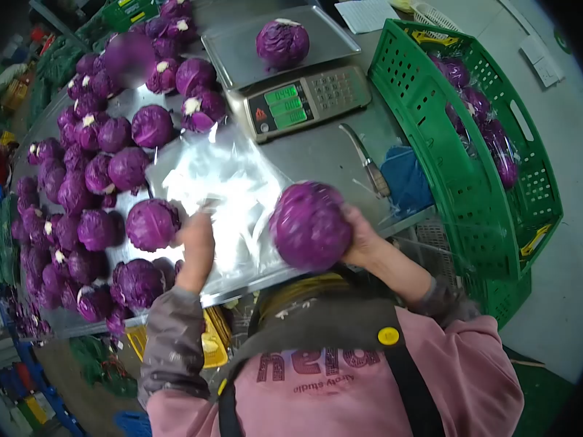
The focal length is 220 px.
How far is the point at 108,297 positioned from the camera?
445mm

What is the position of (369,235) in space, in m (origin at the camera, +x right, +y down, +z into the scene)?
(0.100, 0.021, 0.275)

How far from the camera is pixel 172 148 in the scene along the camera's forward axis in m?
0.481

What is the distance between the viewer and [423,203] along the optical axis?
476 mm

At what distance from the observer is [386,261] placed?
11.70 inches

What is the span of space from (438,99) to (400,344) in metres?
0.441

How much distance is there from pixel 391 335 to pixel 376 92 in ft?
1.956

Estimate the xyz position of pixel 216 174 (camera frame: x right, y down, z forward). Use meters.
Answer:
(-0.169, -0.102, 0.483)

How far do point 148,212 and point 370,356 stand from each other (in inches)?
17.52

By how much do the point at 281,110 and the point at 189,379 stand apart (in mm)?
545

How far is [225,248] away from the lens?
48.1cm

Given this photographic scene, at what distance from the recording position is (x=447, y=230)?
441 mm

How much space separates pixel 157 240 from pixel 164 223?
0.038 m

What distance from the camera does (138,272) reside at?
1.272 feet

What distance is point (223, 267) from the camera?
47.4cm

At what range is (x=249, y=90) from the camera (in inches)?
16.83

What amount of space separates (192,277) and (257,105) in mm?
373

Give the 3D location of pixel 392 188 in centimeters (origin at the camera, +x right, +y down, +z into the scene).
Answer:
(25.6, -7.7, 52.3)
